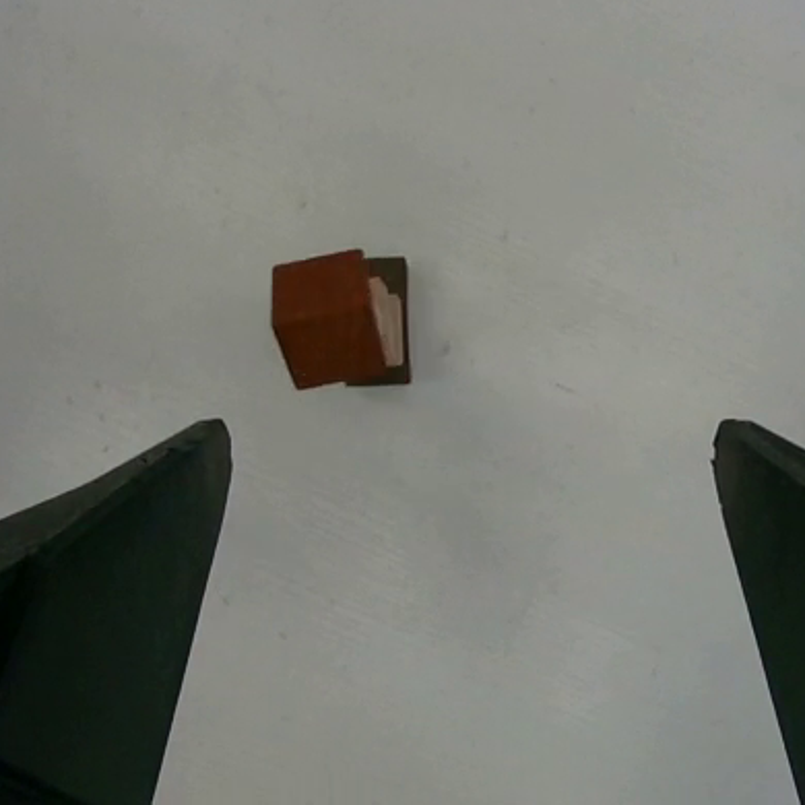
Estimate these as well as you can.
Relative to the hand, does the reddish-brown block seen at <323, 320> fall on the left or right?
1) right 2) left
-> 2) left
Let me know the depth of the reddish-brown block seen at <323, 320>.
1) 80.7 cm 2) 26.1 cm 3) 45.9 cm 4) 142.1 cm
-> 2) 26.1 cm
